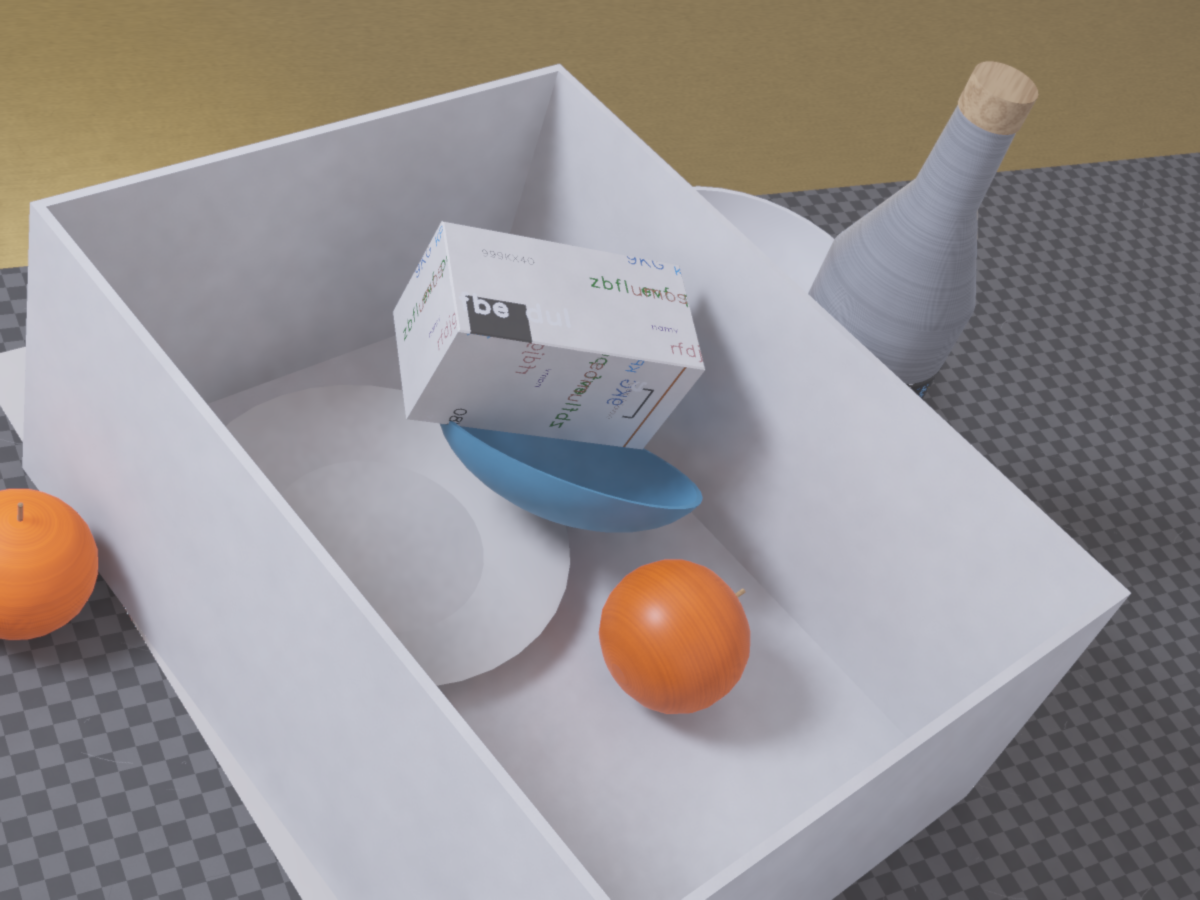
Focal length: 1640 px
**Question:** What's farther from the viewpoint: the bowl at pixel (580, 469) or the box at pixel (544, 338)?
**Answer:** The bowl

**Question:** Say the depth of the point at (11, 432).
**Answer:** 32.5 in

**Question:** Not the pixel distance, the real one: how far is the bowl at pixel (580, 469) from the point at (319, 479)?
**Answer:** 5.5 in

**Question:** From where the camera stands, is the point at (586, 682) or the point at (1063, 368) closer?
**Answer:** The point at (586, 682)

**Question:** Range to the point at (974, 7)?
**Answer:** 128.7 in

